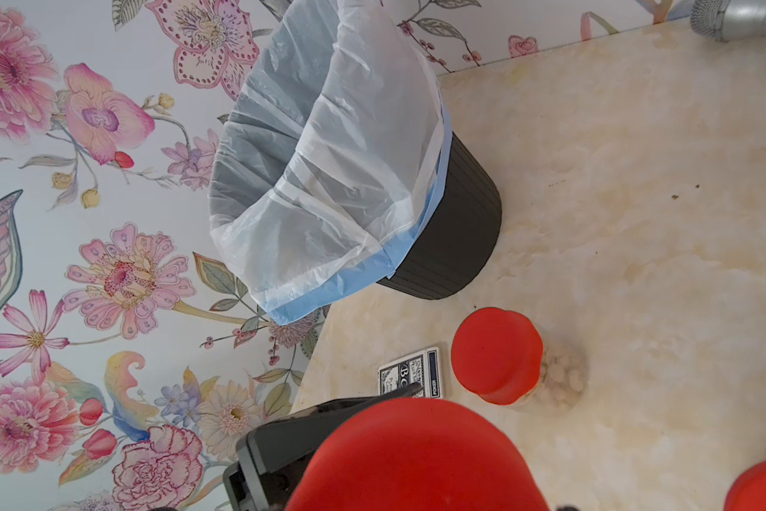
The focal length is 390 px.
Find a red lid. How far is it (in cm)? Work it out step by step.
Location: (498, 344)
Edges: (451, 346), (540, 365)
Size in the image = sqrt((540 - 451)^2 + (365 - 346)^2) = 91 px
True size ≈ 7.1 cm
Depth = focal length * true size / size in the image = 390 * 7.1 / 91 = 30.4 cm
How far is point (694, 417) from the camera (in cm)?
31.1
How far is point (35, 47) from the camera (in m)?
0.45
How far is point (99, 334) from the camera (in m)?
0.56
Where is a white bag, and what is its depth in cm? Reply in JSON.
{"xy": [331, 141], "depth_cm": 28.6}
